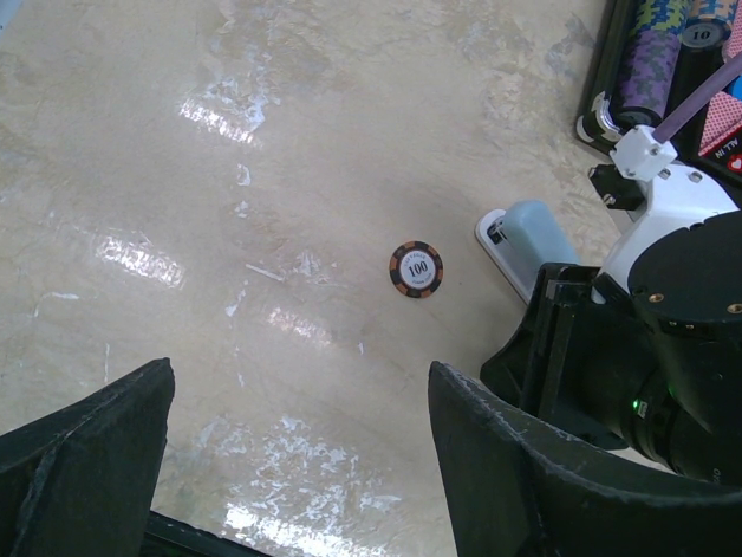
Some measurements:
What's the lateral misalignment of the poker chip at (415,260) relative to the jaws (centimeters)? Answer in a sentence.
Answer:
That's 7.0 cm to the right.
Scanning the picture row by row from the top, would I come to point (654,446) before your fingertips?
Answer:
No.
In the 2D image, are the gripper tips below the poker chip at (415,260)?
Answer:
Yes.
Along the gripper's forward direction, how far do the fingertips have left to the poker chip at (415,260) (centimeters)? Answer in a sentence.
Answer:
The poker chip at (415,260) is 17.1 cm ahead.
